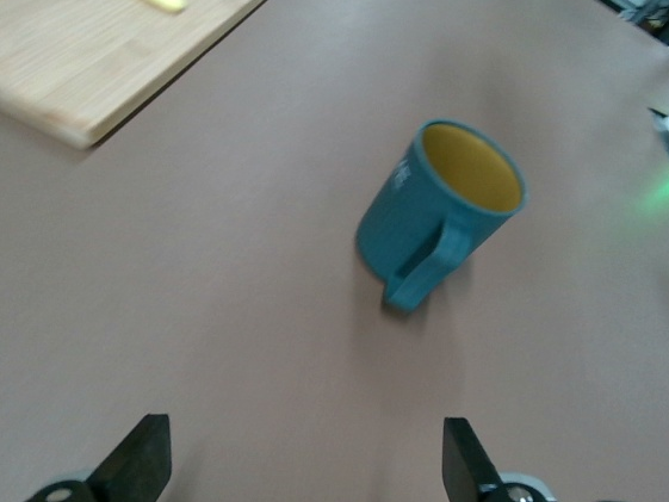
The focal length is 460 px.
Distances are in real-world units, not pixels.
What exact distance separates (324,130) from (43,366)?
282 millimetres

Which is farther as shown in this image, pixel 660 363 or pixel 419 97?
pixel 419 97

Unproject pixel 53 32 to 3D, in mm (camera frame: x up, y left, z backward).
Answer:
(151, 195, -319)

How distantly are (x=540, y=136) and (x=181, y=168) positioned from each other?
18.37 inches

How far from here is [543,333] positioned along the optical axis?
1.197 ft

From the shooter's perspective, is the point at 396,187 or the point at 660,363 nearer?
the point at 396,187

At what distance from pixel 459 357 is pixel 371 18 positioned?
0.46 meters

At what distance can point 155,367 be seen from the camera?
0.763 ft

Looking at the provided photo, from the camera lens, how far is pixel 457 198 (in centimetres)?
25.9

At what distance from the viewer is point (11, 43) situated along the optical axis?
298 millimetres

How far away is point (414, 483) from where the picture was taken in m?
0.25

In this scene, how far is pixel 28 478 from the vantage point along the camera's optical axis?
0.19 m

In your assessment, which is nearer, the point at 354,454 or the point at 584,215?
the point at 354,454

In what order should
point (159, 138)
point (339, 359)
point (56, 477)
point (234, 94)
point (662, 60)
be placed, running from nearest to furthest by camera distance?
1. point (56, 477)
2. point (339, 359)
3. point (159, 138)
4. point (234, 94)
5. point (662, 60)

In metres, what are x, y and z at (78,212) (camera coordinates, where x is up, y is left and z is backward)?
(0.022, 0.148, -0.266)

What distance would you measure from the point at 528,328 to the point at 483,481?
0.28 m

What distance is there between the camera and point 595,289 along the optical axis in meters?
0.43

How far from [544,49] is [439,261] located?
737 millimetres

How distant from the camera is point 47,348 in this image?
0.22 m

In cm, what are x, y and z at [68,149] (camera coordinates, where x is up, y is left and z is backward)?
(6.4, 16.7, -28.9)

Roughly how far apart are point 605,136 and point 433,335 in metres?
0.54

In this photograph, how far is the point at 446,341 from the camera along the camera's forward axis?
1.054 feet

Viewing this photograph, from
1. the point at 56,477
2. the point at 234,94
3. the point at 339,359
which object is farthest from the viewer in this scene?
the point at 234,94
